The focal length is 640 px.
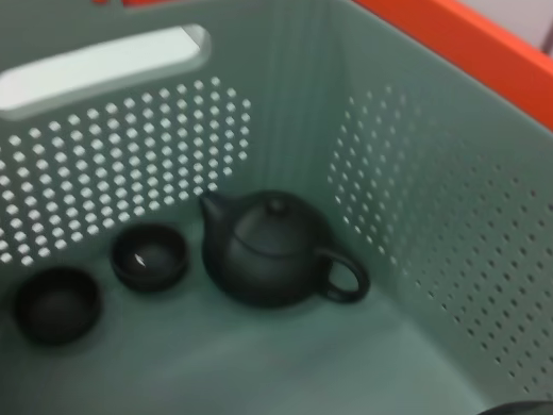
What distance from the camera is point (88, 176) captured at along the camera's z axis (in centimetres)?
35.3

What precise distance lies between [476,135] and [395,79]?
5.4 cm

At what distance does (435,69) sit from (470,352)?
163 mm

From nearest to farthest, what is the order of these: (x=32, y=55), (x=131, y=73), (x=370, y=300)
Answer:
1. (x=32, y=55)
2. (x=131, y=73)
3. (x=370, y=300)

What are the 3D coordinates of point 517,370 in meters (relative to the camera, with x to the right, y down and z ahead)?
(0.128, 0.087, 0.347)

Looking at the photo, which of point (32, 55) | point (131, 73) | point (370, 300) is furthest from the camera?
point (370, 300)

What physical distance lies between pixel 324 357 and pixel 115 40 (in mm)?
213

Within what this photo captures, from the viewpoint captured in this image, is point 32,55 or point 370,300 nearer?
point 32,55

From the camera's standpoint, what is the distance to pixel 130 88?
0.338 m

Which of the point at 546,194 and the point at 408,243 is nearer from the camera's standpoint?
the point at 546,194

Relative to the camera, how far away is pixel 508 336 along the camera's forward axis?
0.342m

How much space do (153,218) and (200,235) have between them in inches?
1.46

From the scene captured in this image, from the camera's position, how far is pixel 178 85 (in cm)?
35.4

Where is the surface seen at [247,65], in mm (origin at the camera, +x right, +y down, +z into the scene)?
(-17, -81, 365)

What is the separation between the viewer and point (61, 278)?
373 millimetres

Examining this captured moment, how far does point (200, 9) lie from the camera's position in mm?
331

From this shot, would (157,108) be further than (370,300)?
No

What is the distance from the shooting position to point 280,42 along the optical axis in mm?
361

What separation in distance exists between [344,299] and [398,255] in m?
0.044

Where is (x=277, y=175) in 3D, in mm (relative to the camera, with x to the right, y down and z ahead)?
(0, -21, 421)

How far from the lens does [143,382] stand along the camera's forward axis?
361mm

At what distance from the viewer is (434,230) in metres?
0.357
